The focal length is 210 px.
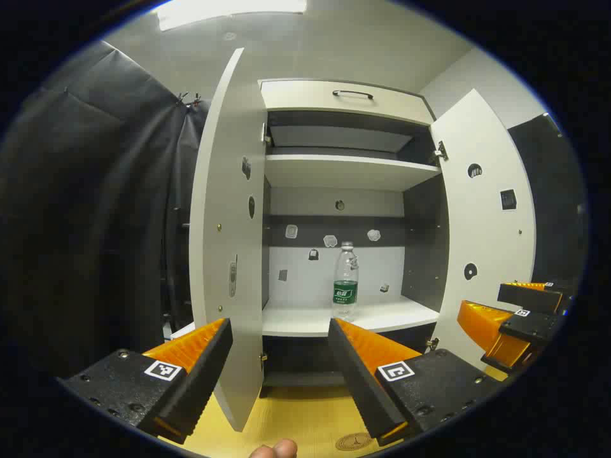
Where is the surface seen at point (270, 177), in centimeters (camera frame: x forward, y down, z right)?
(57.0, -17.1, -10.0)

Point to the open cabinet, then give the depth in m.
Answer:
(346, 102), 0.428 m

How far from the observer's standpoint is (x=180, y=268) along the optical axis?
64.2cm

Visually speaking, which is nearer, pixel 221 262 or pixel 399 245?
pixel 221 262

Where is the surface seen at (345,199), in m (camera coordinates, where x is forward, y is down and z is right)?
(0.685, -0.115, 0.138)

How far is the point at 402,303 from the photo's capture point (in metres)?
0.575

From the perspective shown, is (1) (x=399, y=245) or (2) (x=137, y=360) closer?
(2) (x=137, y=360)

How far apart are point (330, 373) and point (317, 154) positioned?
2.633ft

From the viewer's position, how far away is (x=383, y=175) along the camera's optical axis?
21.30 inches

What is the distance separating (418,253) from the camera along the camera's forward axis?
0.587m

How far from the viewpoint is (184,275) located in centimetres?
65.0

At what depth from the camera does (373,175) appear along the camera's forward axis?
0.544 metres

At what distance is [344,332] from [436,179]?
557 mm

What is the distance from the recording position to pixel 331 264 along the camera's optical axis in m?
0.669

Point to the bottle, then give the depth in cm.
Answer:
[345, 280], 45.6 cm

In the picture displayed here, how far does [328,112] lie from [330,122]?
0.187 feet

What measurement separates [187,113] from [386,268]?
115.6cm

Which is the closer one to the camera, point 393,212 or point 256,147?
point 256,147

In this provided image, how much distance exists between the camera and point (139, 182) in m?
0.495
